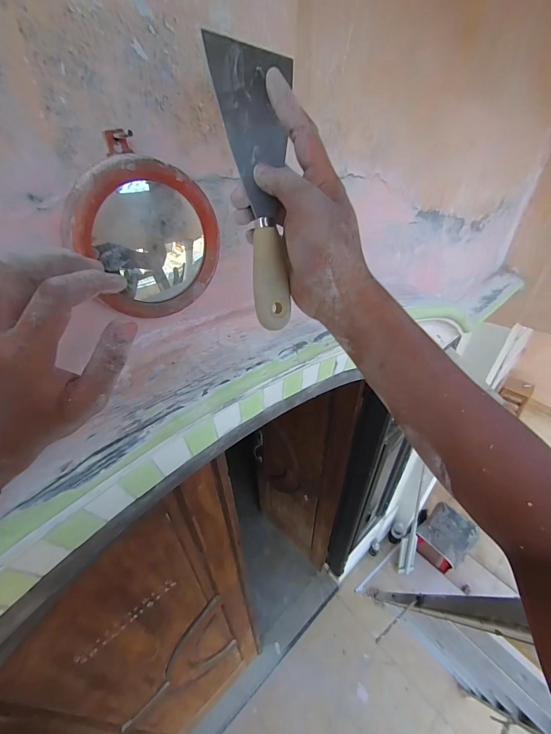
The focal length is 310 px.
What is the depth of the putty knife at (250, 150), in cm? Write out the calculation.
Edges: (223, 35), (280, 330)
True size parallel to the image plane ≈ 23.7 cm
Size in pixels = √((280 − 223)² + (330 − 35)²) = 300 px
Depth = focal length × true size / size in pixels = 310 × 23.7 / 300 = 24.5 cm
